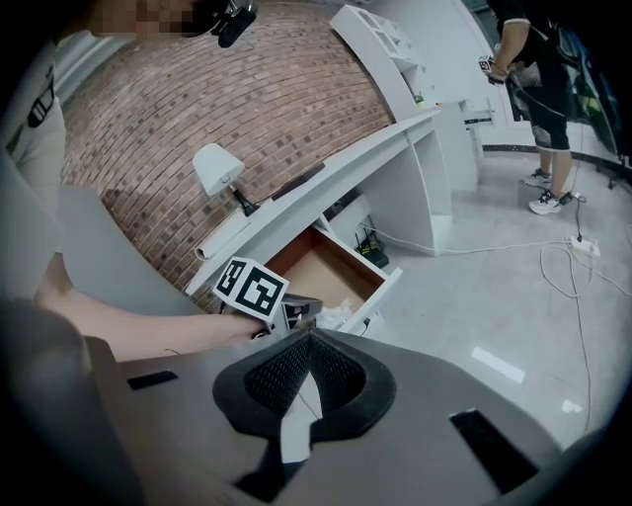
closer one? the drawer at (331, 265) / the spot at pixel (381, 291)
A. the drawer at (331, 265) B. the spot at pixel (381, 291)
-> B. the spot at pixel (381, 291)
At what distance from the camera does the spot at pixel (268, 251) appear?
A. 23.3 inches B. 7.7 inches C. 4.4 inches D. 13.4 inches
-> D. 13.4 inches
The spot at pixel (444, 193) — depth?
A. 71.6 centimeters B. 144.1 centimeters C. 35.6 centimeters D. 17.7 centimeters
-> A. 71.6 centimeters
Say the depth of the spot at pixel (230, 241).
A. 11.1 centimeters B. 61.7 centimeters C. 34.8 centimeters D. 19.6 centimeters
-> C. 34.8 centimeters
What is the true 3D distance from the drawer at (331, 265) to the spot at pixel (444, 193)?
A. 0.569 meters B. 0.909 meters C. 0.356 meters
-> B. 0.909 meters
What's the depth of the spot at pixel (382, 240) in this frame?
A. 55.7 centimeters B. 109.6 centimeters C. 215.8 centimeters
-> B. 109.6 centimeters
